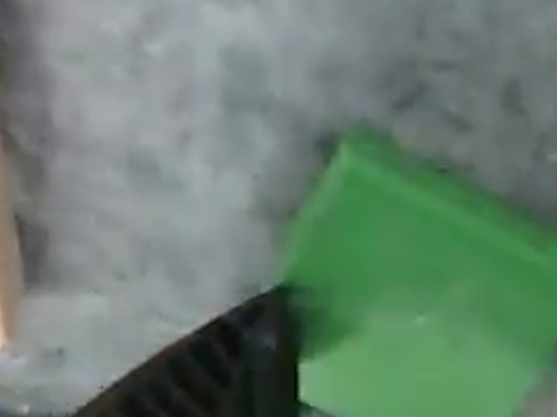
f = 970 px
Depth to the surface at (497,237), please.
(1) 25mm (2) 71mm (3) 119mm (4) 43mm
3
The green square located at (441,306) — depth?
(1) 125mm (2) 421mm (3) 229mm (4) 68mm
1
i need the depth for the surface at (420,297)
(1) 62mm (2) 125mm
2
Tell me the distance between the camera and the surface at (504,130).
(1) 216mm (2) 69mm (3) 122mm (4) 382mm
3
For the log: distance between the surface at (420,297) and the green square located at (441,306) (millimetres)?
3mm
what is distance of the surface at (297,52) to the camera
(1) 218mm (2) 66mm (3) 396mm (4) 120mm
4
